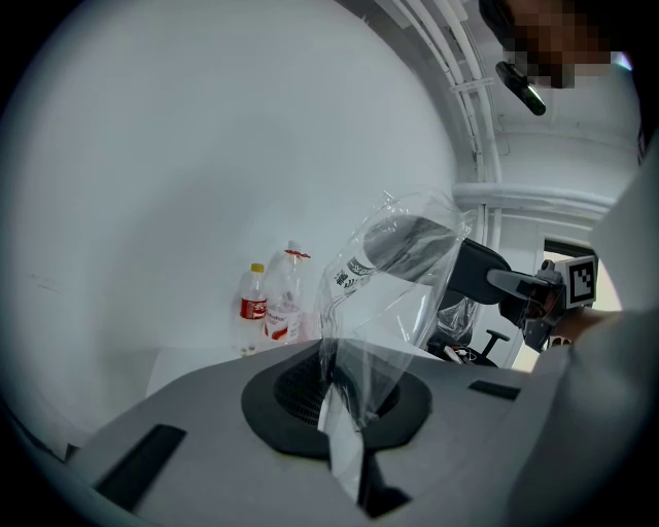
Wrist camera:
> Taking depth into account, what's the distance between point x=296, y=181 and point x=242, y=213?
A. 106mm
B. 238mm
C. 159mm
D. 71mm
C.
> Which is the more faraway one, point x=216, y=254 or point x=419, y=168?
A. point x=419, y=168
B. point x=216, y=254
A.
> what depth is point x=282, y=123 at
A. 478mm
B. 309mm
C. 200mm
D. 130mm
B.
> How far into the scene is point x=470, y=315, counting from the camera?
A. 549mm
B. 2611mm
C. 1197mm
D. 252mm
C.
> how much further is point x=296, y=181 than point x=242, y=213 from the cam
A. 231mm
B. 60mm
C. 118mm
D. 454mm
B.
